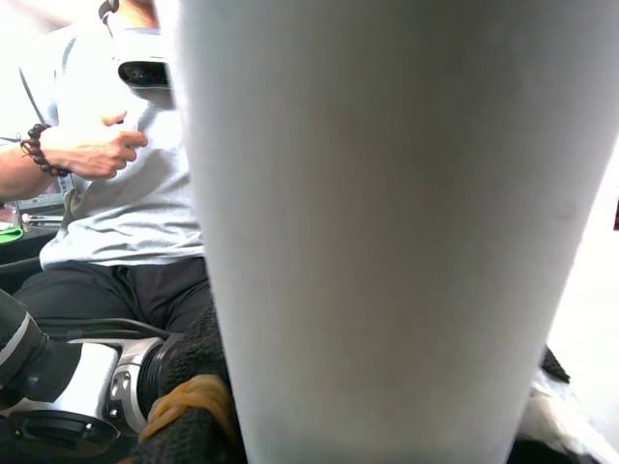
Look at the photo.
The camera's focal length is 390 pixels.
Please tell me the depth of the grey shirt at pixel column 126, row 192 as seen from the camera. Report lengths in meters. 0.812
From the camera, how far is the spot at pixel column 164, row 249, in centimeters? 83.4
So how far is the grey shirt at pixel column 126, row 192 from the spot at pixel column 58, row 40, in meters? 0.323
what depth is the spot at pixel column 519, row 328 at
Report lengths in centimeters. 5.8
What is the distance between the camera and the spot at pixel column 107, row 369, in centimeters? 29.0
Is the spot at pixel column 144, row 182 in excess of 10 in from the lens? Yes.
